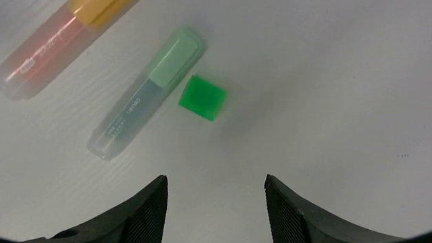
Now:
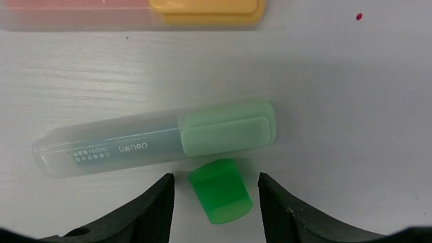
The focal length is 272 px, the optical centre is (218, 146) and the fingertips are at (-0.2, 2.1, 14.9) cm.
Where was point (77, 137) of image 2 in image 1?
[107, 122]
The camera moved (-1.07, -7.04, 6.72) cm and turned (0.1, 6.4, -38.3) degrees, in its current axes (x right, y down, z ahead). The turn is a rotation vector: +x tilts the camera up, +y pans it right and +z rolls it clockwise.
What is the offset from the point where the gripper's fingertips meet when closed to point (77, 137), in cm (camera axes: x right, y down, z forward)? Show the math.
Match in image 1: (107, 122)
Lens distortion: small
With the camera's turn undone = (107, 122) rotated by (-0.1, -6.4, 38.3) degrees = (113, 45)
Parallax in y = 45 − 137 = -92 px
Pixels from centre = 45 − 146 = -101 px
Depth = (focal length × move down − pixels from centre × move ahead) / parallax = (272 × (-7.04) − (-101) × 6.72) / (-92) = (-1914.88 − (-678.72)) / (-92) = -1236.16 / (-92) = 13.4 cm
Right of the camera = (x − centre x) × depth / focal length = (77 − 218) × 13.4 / 272 = -6.9 cm
Down from the camera = (y − centre y) × depth / focal length = (137 − 146) × 13.4 / 272 = -0.4 cm
From the fingertips = (right, down, depth) − fingertips = (-6.9, -0.4, 13.4) − (-0.2, 2.1, 14.9) = (-6.7, -2.5, -1.5) cm
Between the fingers? no
